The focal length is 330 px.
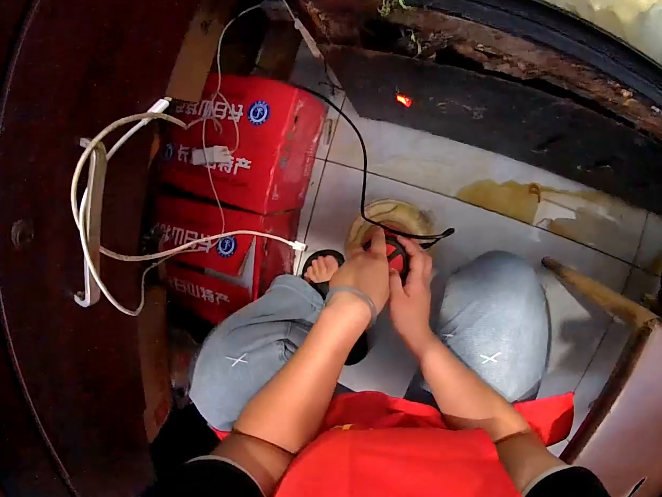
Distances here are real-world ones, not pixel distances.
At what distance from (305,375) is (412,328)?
6.34 inches

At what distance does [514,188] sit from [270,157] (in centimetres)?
50.4

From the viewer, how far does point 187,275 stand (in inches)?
24.08

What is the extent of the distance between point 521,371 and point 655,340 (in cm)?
20.6

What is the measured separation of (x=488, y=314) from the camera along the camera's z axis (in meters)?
0.418

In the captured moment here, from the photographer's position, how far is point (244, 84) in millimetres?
532

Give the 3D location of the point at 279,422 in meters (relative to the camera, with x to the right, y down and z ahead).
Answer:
(-0.060, 0.185, 0.313)

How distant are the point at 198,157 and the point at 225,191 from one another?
0.081 meters

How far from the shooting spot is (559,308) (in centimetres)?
62.5

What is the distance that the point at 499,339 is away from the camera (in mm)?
399

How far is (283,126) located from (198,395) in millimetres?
427

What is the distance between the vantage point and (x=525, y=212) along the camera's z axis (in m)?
0.640

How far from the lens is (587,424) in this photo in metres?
0.289

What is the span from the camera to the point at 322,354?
1.120ft

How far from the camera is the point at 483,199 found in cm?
62.4

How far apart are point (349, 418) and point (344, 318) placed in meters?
0.149

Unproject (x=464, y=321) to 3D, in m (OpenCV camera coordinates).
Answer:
(0.188, 0.105, 0.430)

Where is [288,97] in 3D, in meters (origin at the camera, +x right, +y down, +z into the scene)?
(-0.078, -0.252, 0.509)
